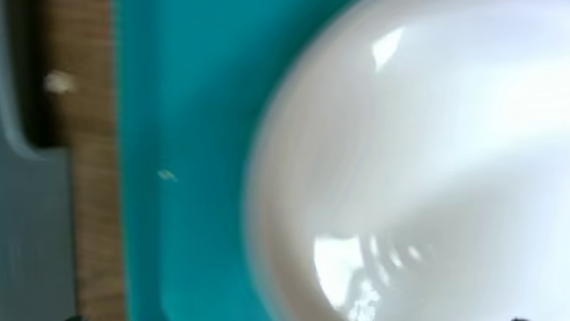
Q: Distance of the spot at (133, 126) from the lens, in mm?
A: 204
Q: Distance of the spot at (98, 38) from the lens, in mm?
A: 211
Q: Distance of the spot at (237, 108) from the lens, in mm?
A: 202
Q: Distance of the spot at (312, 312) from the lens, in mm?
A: 220
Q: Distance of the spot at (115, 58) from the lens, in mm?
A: 212
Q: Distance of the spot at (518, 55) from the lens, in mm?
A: 170
